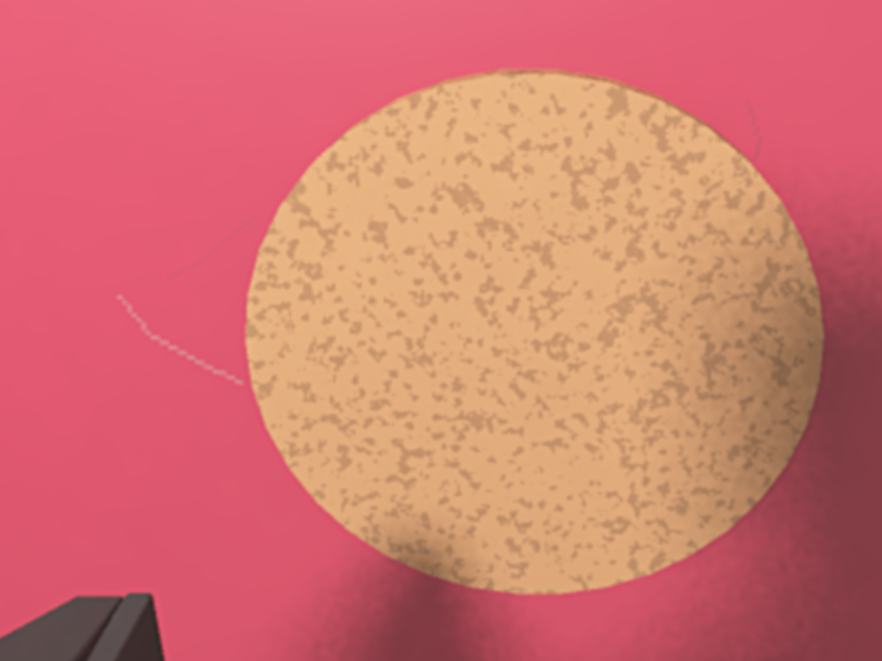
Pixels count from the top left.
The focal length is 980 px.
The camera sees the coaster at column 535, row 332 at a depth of 15.1 centimeters.
